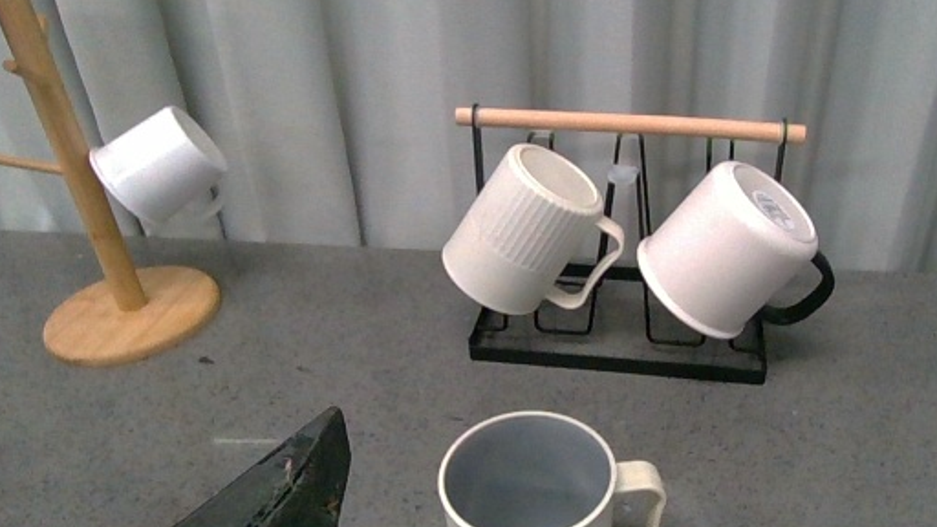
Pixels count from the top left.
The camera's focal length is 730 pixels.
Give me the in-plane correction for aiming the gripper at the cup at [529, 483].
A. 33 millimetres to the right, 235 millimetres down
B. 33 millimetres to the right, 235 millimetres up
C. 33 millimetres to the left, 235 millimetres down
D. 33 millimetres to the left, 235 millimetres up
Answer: C.
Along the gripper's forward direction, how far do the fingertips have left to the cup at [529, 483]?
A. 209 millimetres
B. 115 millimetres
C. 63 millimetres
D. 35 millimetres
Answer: A.
